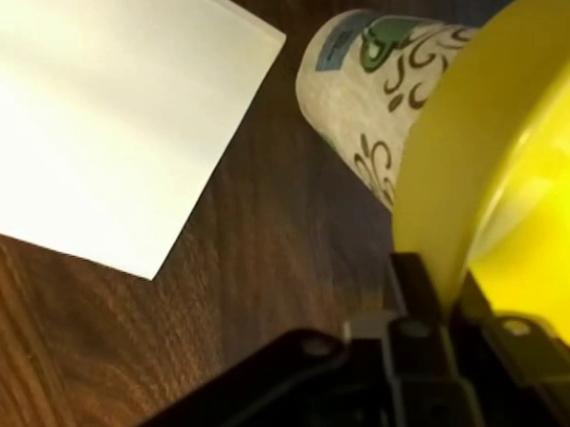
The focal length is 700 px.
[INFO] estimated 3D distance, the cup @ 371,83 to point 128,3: 0.095 m
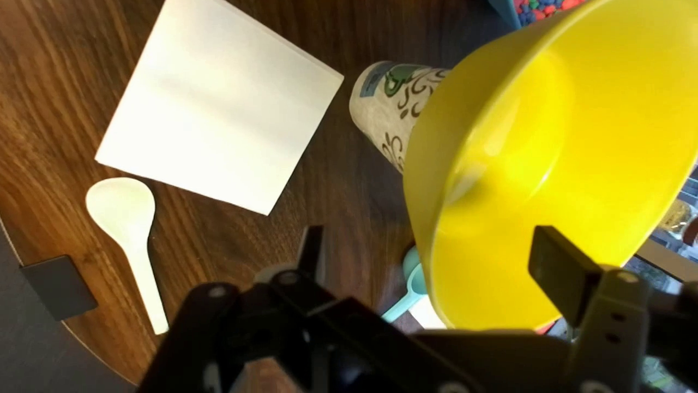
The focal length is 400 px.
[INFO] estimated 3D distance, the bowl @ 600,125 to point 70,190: 0.321 m
